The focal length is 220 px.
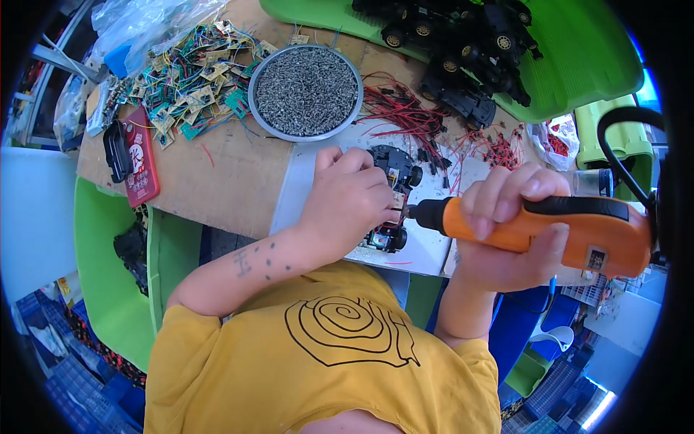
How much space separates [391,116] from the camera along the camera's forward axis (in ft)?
0.993

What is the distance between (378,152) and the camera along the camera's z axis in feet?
0.986

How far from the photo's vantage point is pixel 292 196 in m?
0.303

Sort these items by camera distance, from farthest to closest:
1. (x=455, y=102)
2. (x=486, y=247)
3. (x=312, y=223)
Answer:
(x=455, y=102), (x=312, y=223), (x=486, y=247)

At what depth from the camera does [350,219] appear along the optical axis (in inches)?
7.58

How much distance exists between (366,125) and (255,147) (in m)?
0.163

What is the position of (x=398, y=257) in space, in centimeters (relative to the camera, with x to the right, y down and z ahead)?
(9.9, 7.5, 32.9)

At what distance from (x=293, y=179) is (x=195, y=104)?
188 millimetres

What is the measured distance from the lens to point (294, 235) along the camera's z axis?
0.708ft

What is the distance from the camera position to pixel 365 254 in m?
0.320

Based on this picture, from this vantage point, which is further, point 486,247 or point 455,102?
point 455,102

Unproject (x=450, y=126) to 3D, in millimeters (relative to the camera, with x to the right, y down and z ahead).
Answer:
(200, -144, 327)

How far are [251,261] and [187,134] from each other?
217 mm

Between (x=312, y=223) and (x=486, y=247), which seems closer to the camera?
(x=486, y=247)

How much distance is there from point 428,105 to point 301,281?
1.157 feet

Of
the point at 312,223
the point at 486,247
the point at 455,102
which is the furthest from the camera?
the point at 455,102

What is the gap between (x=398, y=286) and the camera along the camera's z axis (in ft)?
1.453

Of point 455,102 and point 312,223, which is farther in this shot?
point 455,102

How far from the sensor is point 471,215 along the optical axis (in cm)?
12.2

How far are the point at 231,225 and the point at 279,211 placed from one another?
75 millimetres

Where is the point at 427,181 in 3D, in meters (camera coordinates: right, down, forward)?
(0.145, -0.043, 0.325)

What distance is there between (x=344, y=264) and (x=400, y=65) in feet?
1.190

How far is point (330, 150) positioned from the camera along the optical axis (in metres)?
0.227
